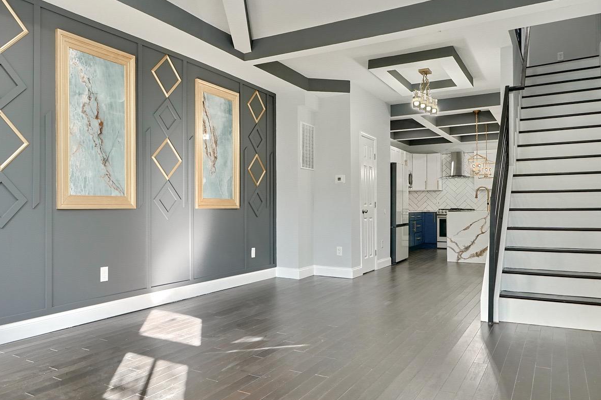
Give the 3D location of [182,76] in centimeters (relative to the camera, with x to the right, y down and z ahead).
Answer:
(-131, -135, 527)

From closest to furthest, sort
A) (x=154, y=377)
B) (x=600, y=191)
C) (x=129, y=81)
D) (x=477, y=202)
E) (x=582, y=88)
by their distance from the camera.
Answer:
(x=154, y=377) → (x=129, y=81) → (x=600, y=191) → (x=582, y=88) → (x=477, y=202)

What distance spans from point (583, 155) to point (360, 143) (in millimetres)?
2847

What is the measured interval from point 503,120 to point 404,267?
12.6 feet

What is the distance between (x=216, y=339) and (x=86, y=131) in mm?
2078

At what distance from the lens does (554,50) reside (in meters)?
9.21

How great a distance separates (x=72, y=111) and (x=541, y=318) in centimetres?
439

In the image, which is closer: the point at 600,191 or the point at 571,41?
the point at 600,191

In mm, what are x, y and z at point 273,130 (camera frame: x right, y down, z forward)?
(-433, -1005, 7160)

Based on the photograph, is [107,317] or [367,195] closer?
[107,317]

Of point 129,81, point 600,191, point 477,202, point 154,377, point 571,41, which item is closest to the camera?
point 154,377

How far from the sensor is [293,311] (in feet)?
15.8

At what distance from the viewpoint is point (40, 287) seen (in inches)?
144

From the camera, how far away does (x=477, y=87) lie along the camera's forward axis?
8.03 m

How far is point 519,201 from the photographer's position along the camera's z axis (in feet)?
18.4

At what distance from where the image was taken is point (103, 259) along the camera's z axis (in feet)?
13.9

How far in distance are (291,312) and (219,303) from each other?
83cm

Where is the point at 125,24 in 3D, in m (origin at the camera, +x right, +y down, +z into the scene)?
(-1.57, -1.57, 4.24)

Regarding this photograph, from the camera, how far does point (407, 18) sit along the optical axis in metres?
4.62

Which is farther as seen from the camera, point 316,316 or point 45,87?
point 316,316

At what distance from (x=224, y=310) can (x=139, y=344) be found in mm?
1348

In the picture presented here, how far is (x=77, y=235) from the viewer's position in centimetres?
398

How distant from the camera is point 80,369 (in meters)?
2.92
